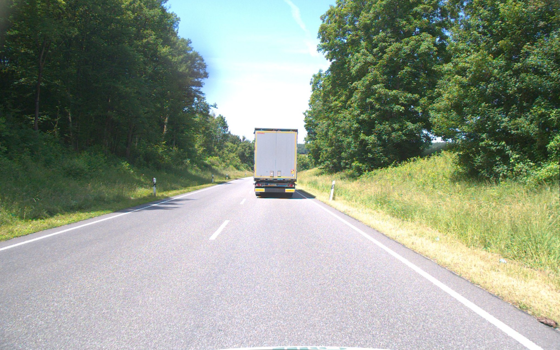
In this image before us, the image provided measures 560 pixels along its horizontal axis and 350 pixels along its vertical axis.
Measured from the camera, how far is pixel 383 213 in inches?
750

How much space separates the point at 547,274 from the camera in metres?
7.69

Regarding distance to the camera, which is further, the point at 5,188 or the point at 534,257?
the point at 5,188

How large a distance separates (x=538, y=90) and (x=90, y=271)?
16179mm

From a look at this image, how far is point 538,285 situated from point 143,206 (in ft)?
56.6

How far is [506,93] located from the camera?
1775cm

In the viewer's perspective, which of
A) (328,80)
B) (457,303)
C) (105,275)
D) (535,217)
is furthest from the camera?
(328,80)

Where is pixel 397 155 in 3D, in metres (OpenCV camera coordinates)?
(8.84, -1.22, 36.95)

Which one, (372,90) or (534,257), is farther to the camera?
(372,90)

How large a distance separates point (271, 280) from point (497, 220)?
6.35 meters

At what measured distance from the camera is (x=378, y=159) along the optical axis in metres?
36.9

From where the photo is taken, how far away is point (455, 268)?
7656mm

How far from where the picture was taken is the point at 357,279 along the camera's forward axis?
6.83 m

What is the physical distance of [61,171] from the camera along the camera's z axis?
2512cm

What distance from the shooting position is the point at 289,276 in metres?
7.12

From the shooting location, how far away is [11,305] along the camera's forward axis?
535cm

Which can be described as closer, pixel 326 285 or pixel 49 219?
pixel 326 285

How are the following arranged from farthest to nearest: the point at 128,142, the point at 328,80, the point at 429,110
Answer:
the point at 128,142, the point at 328,80, the point at 429,110

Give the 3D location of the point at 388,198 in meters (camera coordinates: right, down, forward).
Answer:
(3.99, 0.96, 18.19)

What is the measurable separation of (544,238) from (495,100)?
12264 mm

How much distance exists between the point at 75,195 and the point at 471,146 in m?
18.0

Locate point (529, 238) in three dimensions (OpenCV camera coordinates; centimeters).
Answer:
(458, 118, 881)

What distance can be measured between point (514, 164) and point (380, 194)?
19.0 ft
